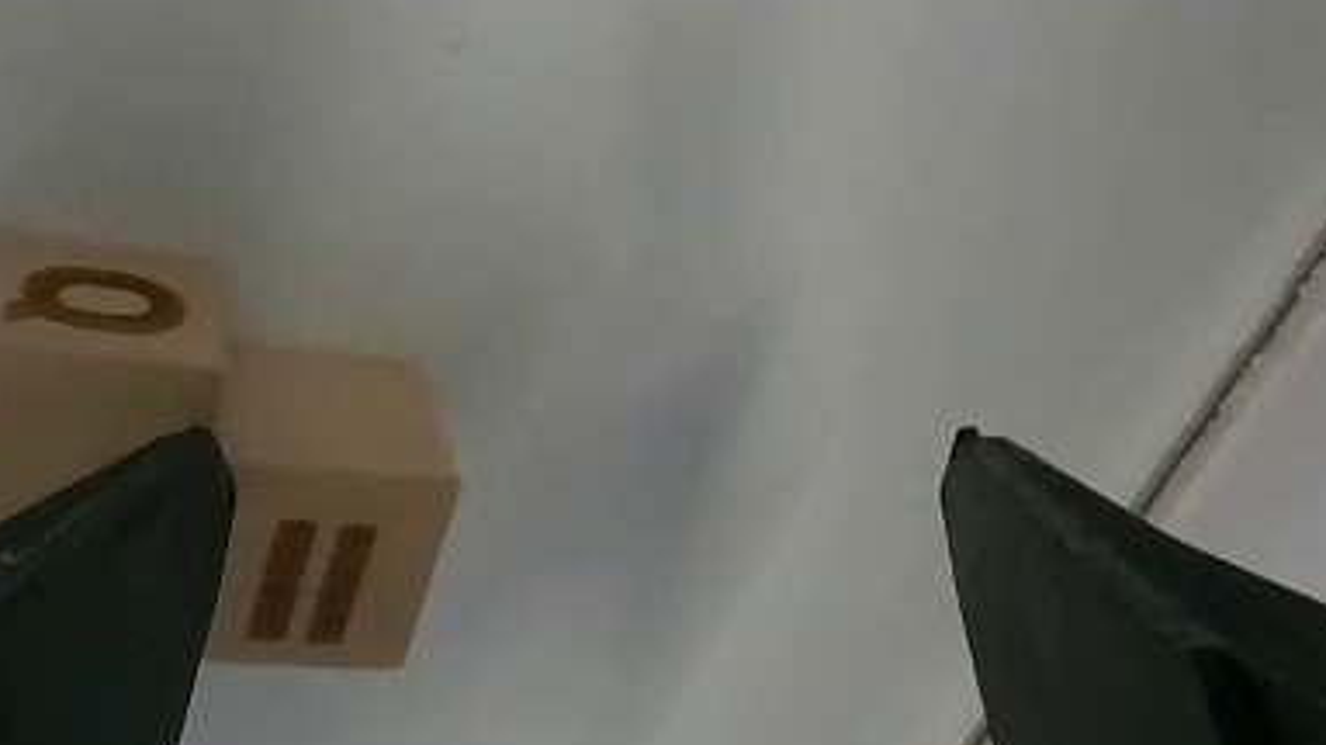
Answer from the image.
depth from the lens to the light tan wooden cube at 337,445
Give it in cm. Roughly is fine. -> About 16 centimetres.
